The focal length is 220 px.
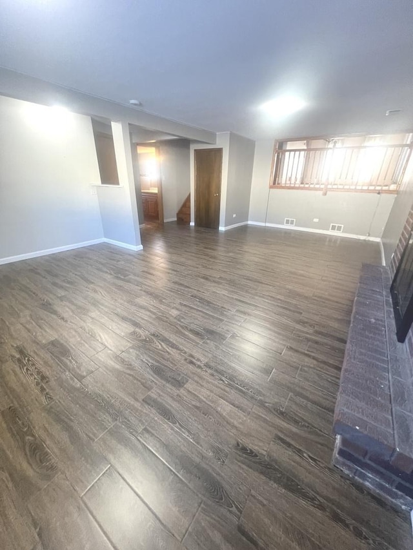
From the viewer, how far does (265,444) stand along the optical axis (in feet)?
3.96

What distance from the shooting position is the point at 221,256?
4137 mm

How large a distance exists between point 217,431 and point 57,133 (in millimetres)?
4785

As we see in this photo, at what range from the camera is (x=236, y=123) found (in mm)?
4316

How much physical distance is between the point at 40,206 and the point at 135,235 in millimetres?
1583

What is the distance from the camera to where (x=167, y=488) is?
1.02 meters

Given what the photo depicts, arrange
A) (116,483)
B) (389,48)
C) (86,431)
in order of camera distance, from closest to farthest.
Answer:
(116,483) → (86,431) → (389,48)

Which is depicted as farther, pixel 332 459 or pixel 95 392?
pixel 95 392

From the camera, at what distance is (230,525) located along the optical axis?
0.92m

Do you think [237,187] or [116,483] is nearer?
[116,483]

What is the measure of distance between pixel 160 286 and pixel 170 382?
1.54m

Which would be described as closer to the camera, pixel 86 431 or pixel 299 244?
pixel 86 431

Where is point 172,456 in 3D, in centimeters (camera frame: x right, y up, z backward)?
(-18, -97, -115)

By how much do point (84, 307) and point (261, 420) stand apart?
6.83ft

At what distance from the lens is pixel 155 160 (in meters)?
6.18

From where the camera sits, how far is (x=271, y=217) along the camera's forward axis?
262 inches

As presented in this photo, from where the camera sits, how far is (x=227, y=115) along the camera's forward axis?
380 cm

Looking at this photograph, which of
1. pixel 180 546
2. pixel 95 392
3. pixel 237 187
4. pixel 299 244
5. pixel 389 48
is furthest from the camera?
pixel 237 187

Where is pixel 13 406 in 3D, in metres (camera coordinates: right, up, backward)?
(-1.23, -0.84, -1.38)

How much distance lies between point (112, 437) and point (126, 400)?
0.23m

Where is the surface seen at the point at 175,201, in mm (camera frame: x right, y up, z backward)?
(-1020, 2448, -7172)

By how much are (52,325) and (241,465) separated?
2.02 metres

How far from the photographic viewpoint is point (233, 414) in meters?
1.36
